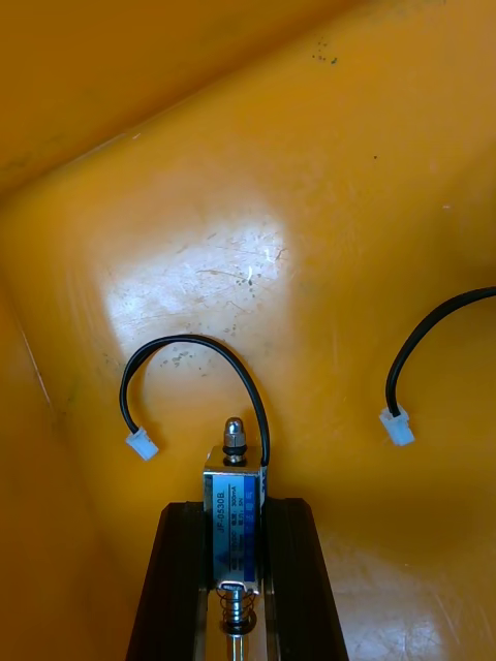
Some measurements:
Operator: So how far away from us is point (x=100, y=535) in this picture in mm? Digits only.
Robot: 117
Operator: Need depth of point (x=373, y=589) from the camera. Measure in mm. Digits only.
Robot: 102
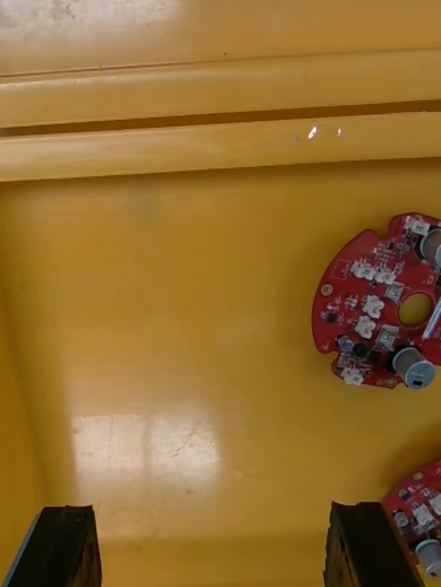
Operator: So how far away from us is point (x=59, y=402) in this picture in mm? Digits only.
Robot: 285
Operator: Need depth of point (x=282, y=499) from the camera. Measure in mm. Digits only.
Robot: 310
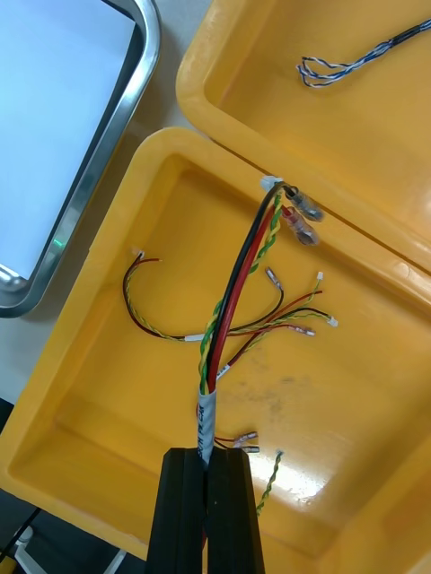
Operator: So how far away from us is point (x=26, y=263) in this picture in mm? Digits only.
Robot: 295
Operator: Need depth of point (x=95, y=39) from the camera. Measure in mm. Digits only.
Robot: 244
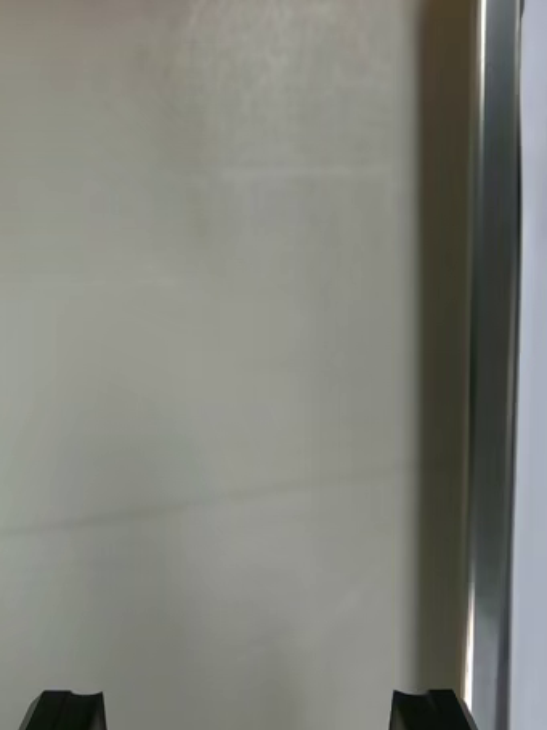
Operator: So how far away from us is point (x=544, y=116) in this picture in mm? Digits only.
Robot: 188
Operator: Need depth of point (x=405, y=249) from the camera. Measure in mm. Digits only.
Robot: 192
